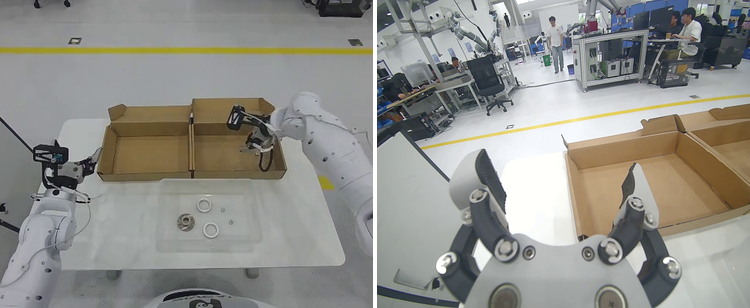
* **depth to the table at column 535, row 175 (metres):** 0.44
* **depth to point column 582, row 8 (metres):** 4.25
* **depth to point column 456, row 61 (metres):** 3.62
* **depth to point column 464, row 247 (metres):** 0.07
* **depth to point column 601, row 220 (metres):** 0.29
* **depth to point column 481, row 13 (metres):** 3.45
